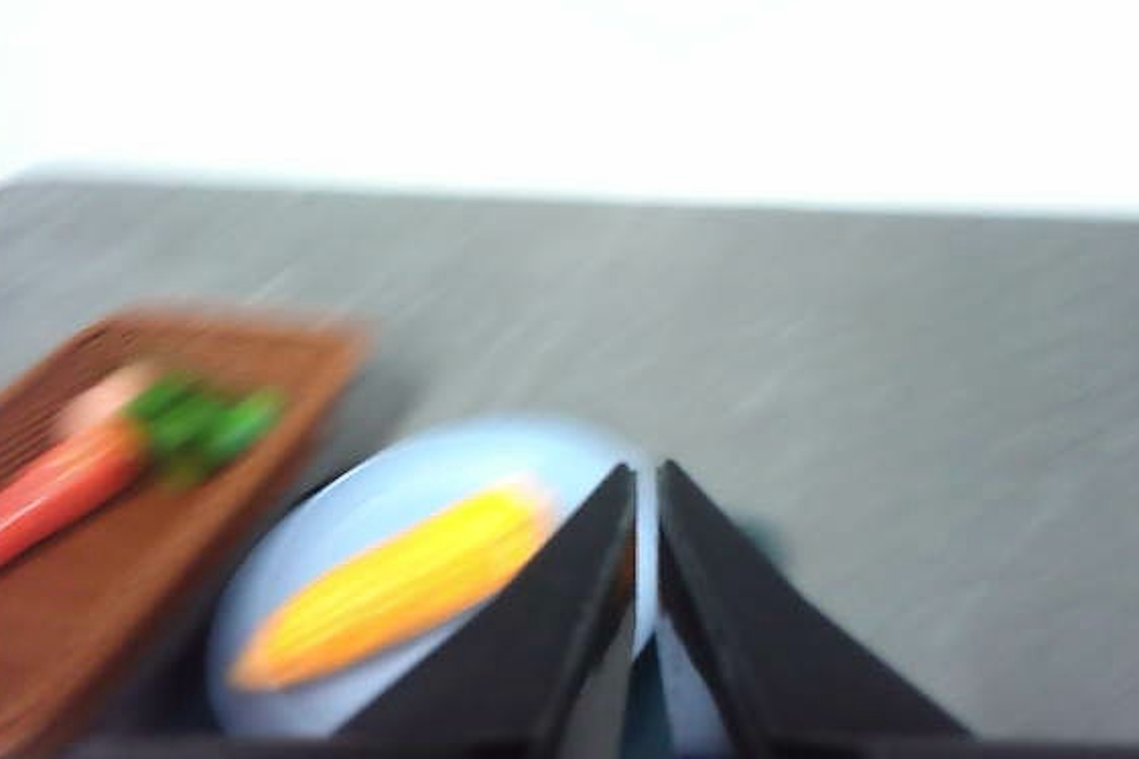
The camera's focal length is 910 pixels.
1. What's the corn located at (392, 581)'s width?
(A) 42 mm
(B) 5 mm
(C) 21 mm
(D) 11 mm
A
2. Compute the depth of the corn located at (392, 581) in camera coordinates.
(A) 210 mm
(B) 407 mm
B
